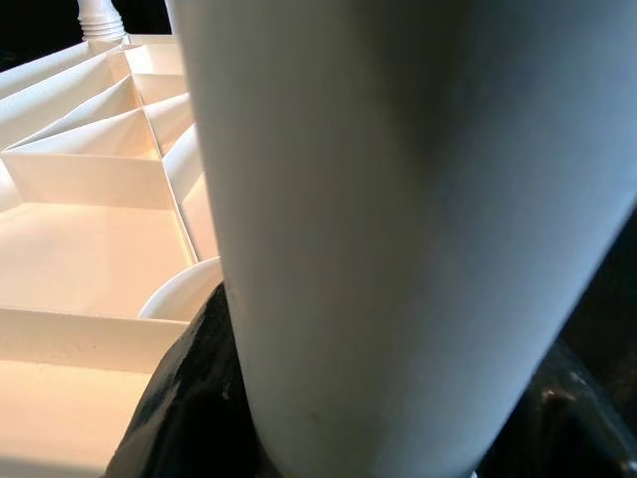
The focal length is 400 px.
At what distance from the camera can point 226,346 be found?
62 millimetres

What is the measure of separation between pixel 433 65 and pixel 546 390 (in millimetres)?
48

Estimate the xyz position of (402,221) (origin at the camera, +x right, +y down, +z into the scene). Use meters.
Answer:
(0.009, -0.001, 0.044)

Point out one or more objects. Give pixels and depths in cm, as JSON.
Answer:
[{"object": "leg", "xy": [398, 199], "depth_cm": 4.3}]

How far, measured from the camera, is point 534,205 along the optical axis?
0.146ft

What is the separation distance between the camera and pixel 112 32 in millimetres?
361

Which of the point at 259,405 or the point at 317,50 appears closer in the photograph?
the point at 317,50

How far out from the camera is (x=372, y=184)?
43 millimetres

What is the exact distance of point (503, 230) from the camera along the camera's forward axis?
45 millimetres

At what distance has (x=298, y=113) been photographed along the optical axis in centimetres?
4.2

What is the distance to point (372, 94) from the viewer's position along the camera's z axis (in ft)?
0.126

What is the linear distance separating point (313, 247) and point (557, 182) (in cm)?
2.8

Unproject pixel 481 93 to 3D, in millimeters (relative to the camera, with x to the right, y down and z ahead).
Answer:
(15, -13, 38)

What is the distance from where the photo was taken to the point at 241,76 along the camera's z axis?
4.4 cm

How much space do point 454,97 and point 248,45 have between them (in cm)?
2.1
